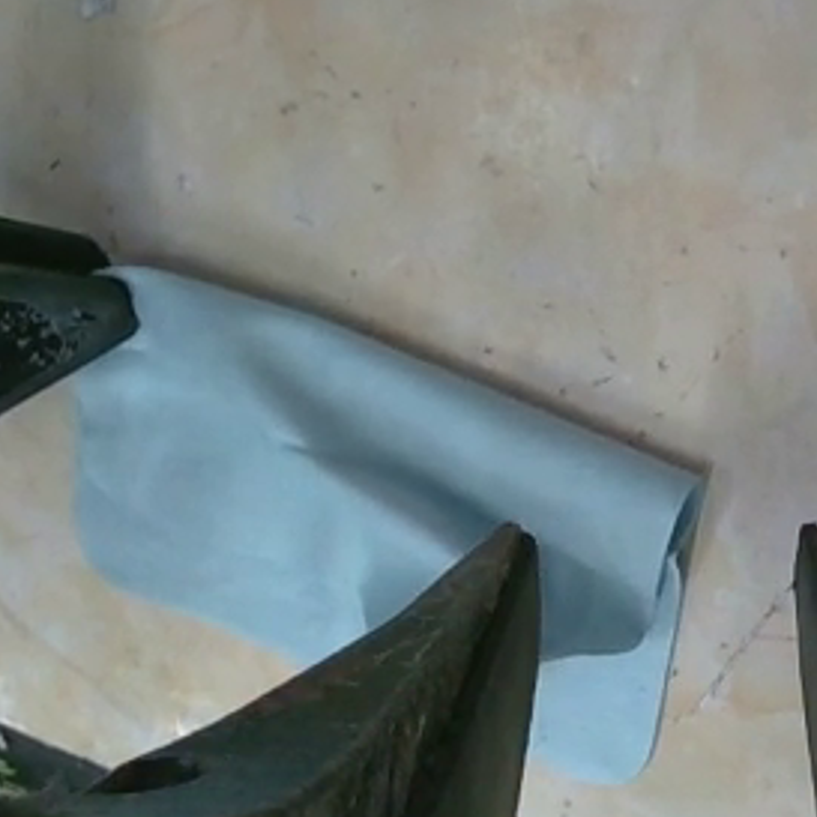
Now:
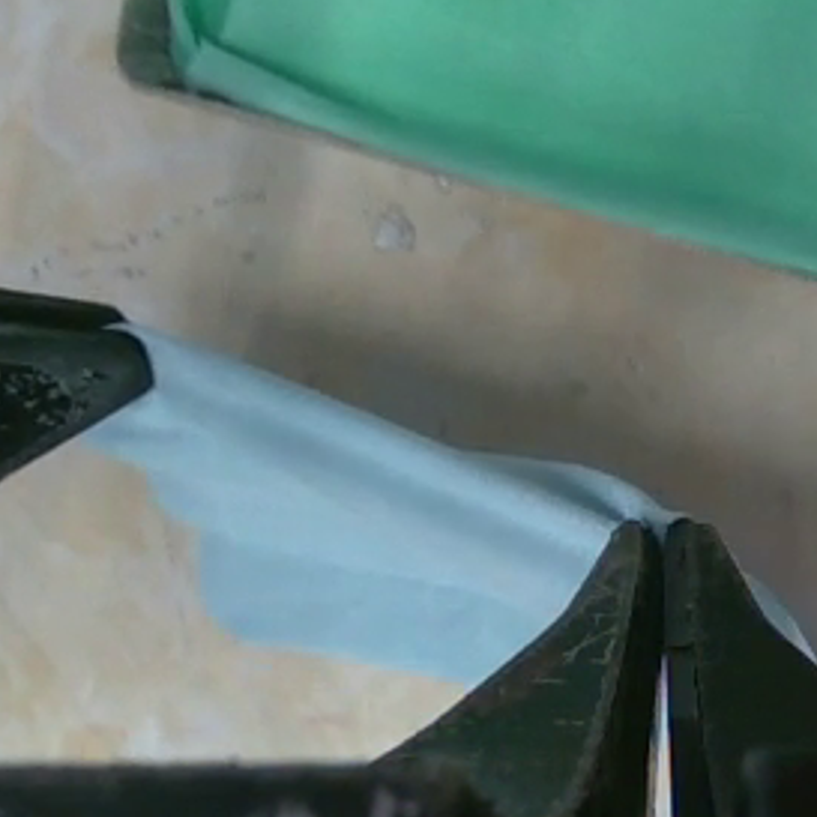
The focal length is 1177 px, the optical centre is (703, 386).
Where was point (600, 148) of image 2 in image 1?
out of view
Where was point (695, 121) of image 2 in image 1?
out of view
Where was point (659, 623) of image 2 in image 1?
on the gripper
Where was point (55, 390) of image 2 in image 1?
moved
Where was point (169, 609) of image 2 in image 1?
out of view
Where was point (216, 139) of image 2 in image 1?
out of view
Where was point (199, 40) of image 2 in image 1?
out of view
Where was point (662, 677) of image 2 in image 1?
on the gripper
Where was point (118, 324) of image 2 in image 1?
moved
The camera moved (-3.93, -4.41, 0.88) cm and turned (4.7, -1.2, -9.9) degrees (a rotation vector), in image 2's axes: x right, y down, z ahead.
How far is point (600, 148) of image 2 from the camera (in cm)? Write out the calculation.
Same point in image 1: out of view, so can't triangulate
Depth ≈ 19.6 cm
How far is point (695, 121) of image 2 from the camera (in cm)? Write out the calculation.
Same point in image 1: out of view, so can't triangulate
Depth ≈ 19.0 cm
